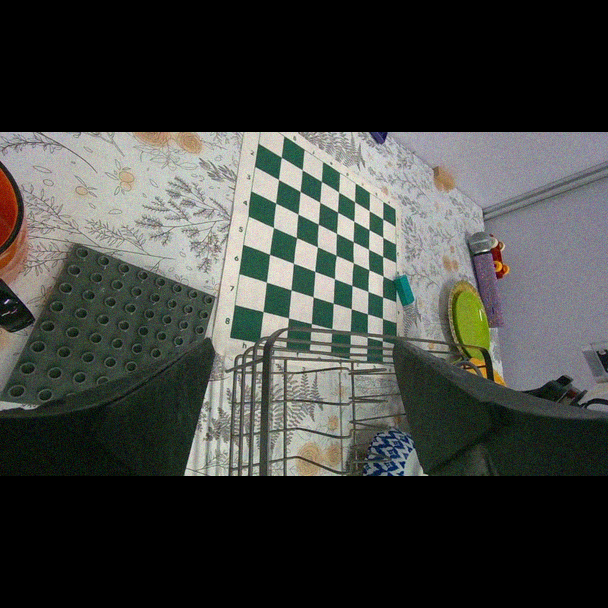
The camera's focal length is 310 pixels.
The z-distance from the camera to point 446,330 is 24.9 inches.
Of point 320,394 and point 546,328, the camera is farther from point 546,328.
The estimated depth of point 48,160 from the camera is 10.2 inches.
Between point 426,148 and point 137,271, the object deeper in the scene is point 426,148.
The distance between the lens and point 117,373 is 10.0 inches.
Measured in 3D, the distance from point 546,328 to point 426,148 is 20.7 inches.
